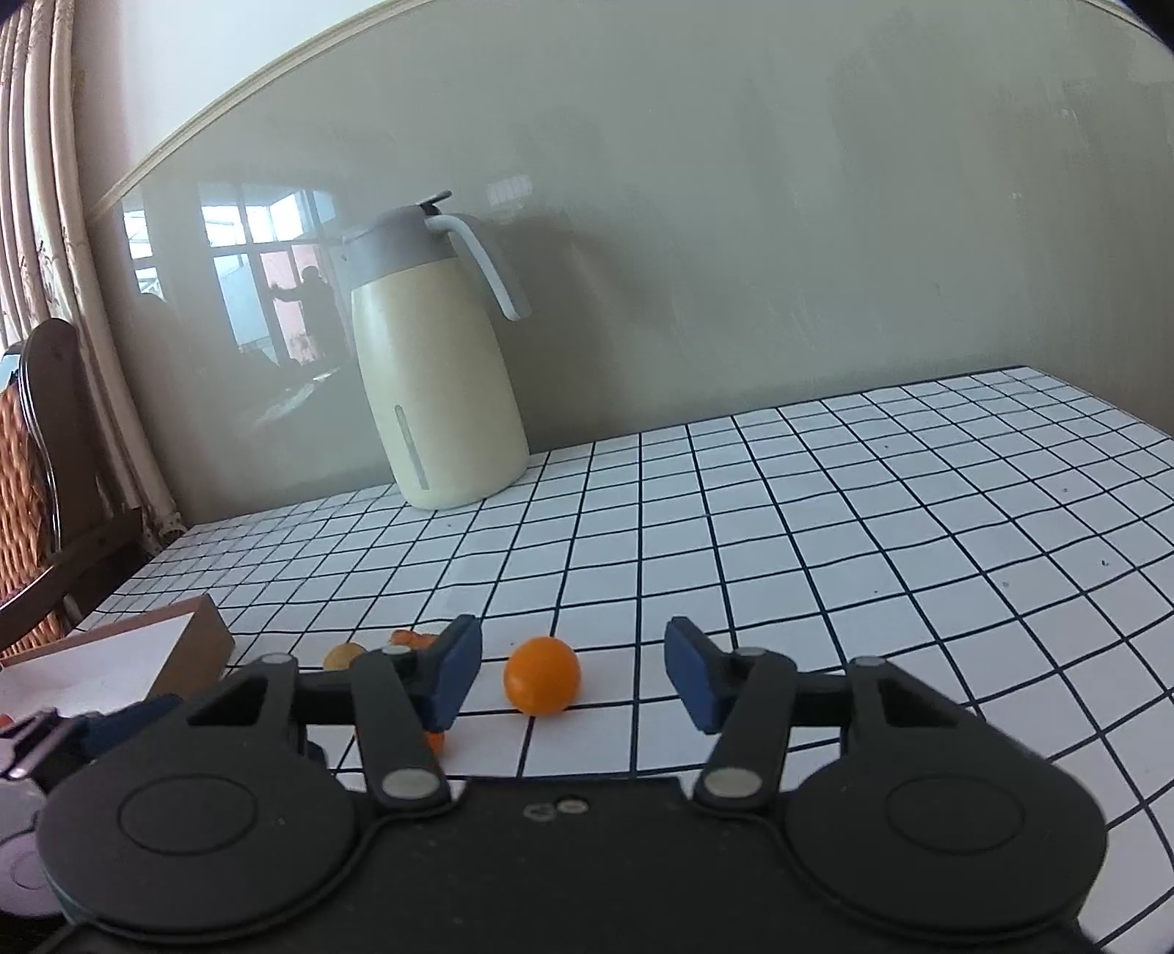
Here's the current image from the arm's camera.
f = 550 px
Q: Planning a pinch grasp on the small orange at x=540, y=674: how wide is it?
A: 0.034 metres
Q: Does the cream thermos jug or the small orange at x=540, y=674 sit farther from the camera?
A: the cream thermos jug
